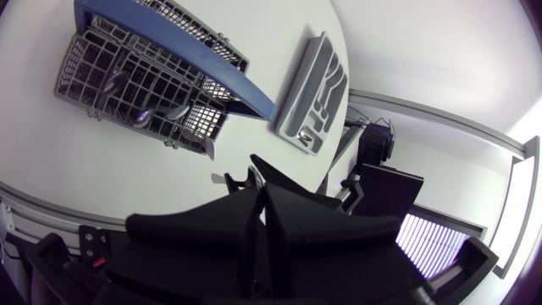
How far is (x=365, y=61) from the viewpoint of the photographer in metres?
0.92

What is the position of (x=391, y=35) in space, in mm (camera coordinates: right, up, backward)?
(576, 461, -625)

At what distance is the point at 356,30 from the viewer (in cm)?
72.5

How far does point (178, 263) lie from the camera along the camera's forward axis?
34 millimetres

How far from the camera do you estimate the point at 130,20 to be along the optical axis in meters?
0.07

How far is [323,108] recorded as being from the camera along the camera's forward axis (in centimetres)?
67.3

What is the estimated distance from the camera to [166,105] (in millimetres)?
202

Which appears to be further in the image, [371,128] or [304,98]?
[371,128]

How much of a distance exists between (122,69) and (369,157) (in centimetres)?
148.6

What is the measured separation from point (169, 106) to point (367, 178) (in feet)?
4.20

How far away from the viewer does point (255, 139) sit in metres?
0.49

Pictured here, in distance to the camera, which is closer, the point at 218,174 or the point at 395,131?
the point at 218,174

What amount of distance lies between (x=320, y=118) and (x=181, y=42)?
588mm

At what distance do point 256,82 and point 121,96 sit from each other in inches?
12.96

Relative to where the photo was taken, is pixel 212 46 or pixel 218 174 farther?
pixel 218 174

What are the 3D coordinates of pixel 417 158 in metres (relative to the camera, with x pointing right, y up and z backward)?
(1.678, -0.224, -1.574)

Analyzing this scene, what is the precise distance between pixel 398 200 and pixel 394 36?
1024 mm

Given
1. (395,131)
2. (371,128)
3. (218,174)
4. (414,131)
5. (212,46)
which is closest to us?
(212,46)

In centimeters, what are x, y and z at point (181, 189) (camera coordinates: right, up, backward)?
(-17.0, -10.7, -36.6)

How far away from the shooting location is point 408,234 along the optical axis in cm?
149.8

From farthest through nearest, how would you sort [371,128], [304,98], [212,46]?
[371,128] → [304,98] → [212,46]

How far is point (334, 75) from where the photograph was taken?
68.4 centimetres

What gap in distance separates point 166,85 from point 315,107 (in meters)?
0.53
